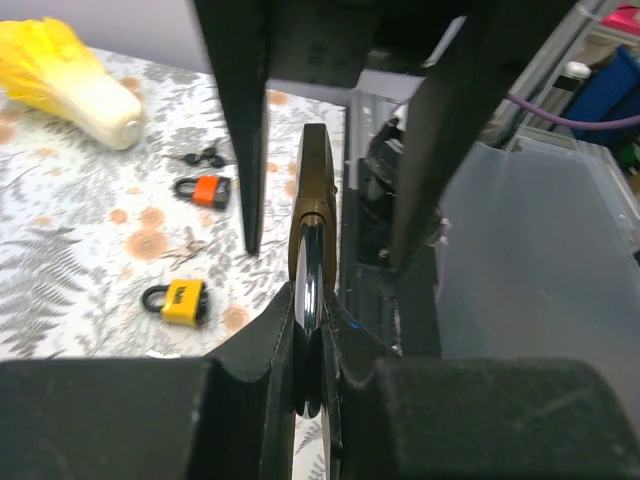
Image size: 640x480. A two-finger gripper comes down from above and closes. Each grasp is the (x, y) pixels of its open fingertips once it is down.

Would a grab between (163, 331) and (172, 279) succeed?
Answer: Yes

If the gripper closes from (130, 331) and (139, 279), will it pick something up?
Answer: No

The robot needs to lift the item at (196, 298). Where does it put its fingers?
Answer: [[130, 305], [215, 292]]

